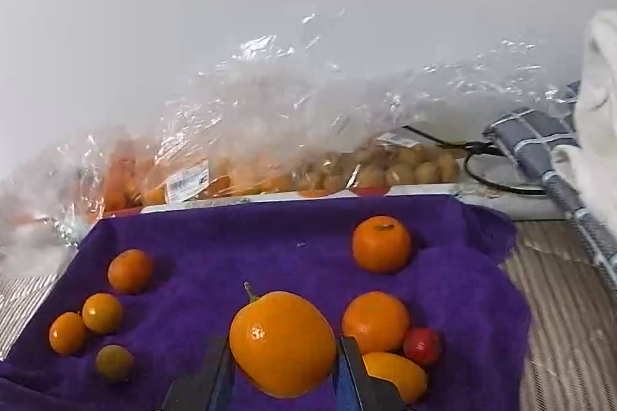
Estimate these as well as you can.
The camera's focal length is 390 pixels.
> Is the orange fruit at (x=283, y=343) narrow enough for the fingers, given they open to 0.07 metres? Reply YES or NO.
YES
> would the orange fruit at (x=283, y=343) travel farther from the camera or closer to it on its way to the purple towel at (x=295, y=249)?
farther
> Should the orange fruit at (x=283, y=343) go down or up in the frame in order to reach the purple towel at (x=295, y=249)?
up
